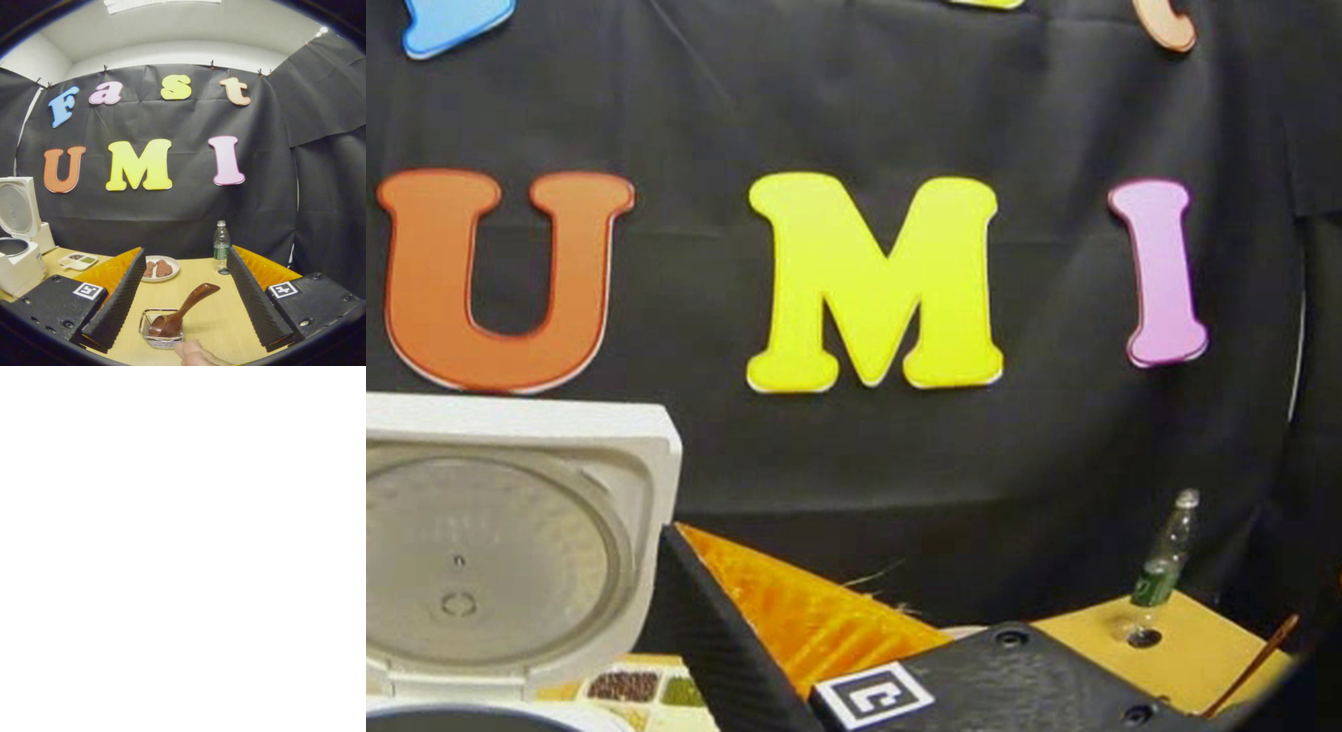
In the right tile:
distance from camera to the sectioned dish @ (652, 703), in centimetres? 57.7 cm
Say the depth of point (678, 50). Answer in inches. 29.0 in
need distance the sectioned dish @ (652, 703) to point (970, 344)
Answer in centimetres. 60.9 cm
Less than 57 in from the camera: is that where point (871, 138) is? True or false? True
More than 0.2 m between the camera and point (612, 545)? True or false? True
